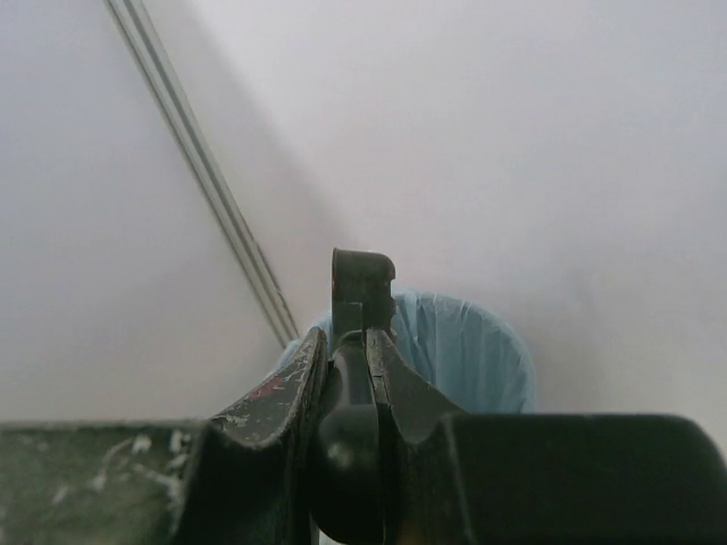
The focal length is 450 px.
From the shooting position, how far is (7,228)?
1.675 ft

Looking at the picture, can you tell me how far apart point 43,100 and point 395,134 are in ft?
1.35

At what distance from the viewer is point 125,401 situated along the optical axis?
66.4 cm

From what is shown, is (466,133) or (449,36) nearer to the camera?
(449,36)

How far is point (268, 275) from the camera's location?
0.79m

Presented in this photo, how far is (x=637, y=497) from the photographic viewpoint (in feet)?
0.10

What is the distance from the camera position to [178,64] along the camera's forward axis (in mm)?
582

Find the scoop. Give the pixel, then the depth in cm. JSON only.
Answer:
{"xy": [361, 278], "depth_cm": 18.3}

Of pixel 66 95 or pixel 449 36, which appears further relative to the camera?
pixel 66 95

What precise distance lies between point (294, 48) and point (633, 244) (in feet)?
1.24

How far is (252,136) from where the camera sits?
0.59 metres

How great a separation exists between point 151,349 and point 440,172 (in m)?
0.51

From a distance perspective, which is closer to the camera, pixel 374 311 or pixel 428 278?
pixel 374 311

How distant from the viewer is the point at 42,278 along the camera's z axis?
0.55 m

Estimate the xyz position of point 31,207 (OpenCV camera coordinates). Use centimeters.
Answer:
(-39.5, -8.2, 52.3)

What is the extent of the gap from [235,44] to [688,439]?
576 millimetres

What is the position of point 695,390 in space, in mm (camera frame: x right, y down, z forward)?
(312, 107, 413)

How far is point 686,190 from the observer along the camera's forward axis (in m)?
0.32
